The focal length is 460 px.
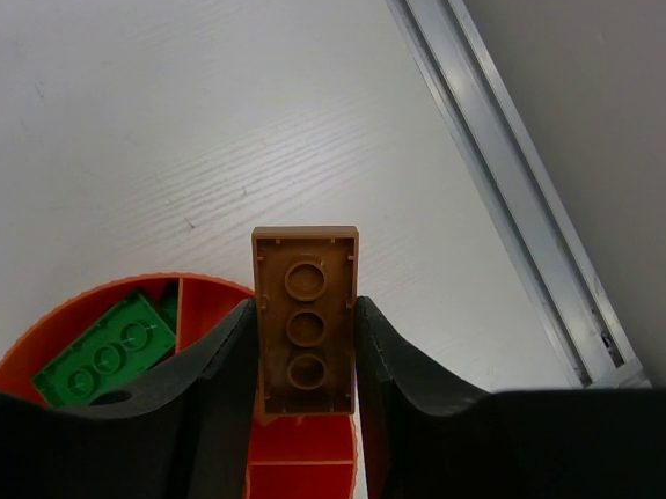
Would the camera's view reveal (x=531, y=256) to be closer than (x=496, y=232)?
No

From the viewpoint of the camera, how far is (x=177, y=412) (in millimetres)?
66

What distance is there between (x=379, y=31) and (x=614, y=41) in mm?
140

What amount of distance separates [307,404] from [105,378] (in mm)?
103

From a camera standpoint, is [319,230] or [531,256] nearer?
[319,230]

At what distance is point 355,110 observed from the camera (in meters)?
0.295

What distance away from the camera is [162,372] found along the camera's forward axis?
0.087m

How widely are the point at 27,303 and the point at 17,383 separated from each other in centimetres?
8.9

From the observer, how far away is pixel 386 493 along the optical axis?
78mm

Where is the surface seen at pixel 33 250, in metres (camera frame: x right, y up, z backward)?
(-0.172, -0.001, -0.256)

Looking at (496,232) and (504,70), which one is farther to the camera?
(504,70)

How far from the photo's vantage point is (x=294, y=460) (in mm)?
191

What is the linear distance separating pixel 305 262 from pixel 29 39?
0.244 m

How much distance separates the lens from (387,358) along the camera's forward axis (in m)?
0.093

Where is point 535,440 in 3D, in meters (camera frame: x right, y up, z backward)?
(0.014, -0.013, -0.032)

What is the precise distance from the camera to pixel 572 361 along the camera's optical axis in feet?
1.094

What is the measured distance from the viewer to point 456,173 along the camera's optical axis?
0.304 meters

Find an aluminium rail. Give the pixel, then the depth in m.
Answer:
(507, 164), 0.330 m

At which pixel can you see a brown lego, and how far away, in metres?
(307, 321), 0.150 metres
